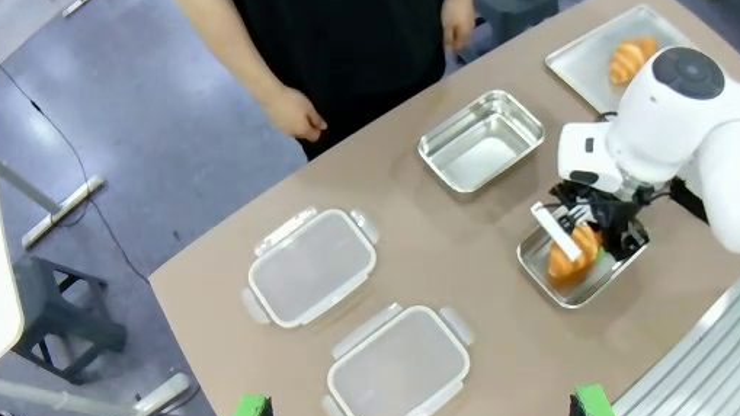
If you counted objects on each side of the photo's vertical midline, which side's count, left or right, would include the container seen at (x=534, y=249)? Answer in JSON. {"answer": "right"}
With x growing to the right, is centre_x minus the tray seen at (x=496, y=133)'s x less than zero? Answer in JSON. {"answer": "yes"}
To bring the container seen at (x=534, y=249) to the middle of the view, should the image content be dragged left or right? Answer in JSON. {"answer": "left"}
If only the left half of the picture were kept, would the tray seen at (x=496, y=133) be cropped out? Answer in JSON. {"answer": "yes"}
